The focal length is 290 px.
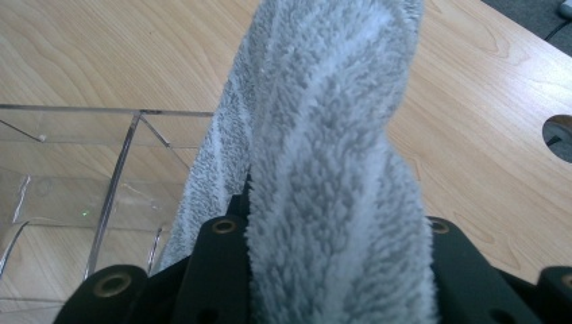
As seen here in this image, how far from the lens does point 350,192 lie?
63mm

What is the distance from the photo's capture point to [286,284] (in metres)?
0.062

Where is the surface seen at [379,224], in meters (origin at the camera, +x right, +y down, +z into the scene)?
(0.020, 0.013, 0.062)

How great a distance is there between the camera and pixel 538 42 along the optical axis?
30.6 cm

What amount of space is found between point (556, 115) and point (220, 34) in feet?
1.117

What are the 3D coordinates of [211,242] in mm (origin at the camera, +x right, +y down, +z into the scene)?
(-18, 20, 72)

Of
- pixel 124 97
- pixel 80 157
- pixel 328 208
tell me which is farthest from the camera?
pixel 124 97

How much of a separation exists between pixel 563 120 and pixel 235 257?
356mm

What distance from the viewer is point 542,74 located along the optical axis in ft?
0.959

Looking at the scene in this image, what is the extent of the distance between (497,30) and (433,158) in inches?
6.84

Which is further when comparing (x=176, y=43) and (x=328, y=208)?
(x=176, y=43)

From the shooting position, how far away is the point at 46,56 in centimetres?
29.9

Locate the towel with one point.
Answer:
[331,168]

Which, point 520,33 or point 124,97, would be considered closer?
point 124,97

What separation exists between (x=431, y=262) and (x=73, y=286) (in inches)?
10.50

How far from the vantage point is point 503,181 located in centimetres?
25.5

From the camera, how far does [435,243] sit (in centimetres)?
6.7

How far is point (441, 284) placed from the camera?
2.24 inches
